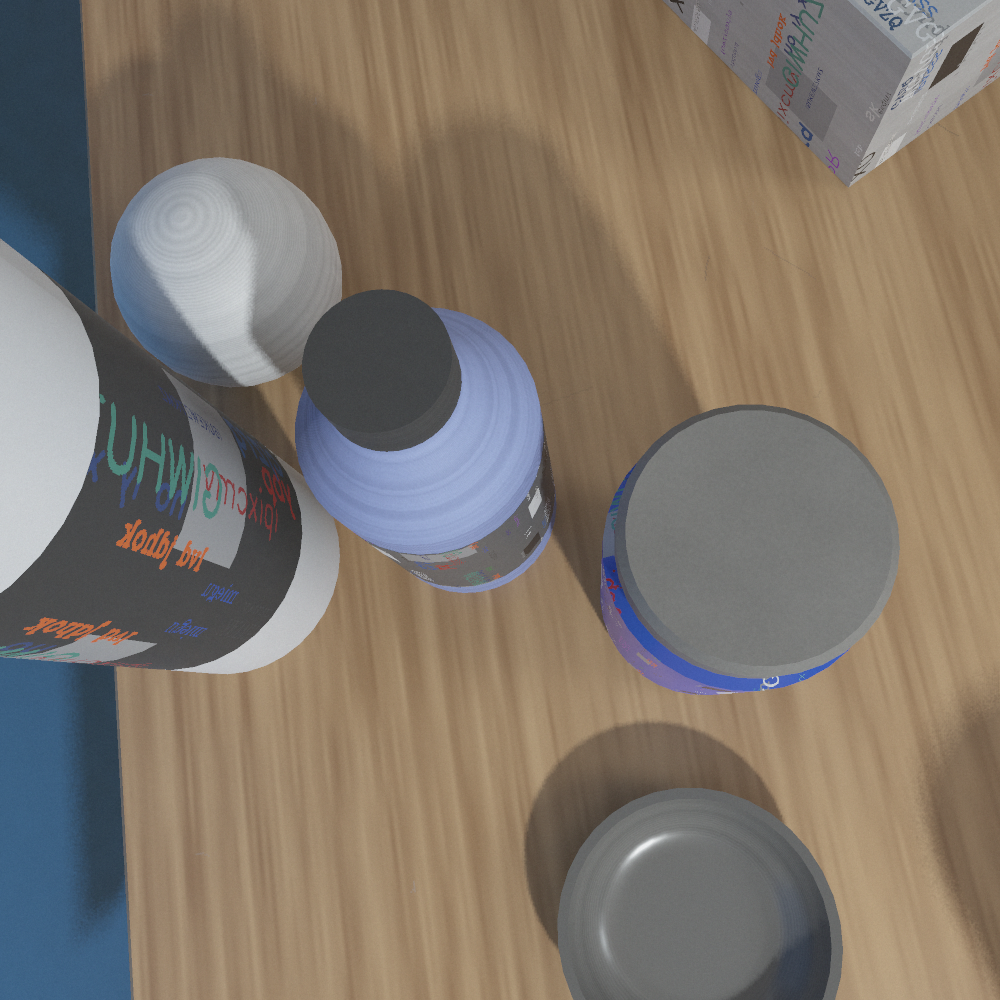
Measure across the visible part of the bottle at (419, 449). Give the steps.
Actual size ≈ 5.8 cm
Edges: (359, 535), (501, 336)
Size in pixels = √((501 - 359)² + (535 - 336)²) = 244 px
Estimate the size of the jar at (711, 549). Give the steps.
Actual size ≈ 6.1 cm
Edges: (602, 549), (899, 549)
Size in pixels = 899 - 602 = 297 px
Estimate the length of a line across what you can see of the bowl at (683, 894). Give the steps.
Actual size ≈ 7.5 cm
Edges: (561, 894), (832, 894)
Size in pixels = 832 - 561 = 271 px
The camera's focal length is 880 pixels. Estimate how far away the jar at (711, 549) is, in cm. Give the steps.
Distance from the camera = focal length · actual size / size in pixels = 880 · 6.1 / 297 = 18.1 cm
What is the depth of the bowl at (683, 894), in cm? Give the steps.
Distance from the camera = focal length · actual size / size in pixels = 880 · 7.5 / 271 = 24.4 cm
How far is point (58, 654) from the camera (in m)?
0.19
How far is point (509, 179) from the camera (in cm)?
32.5
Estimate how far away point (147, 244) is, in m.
0.25
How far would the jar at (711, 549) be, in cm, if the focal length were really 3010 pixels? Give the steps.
Distance from the camera = focal length · actual size / size in pixels = 3010 · 6.1 / 297 = 61.8 cm
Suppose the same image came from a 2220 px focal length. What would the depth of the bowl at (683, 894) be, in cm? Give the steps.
Distance from the camera = focal length · actual size / size in pixels = 2220 · 7.5 / 271 = 61.4 cm
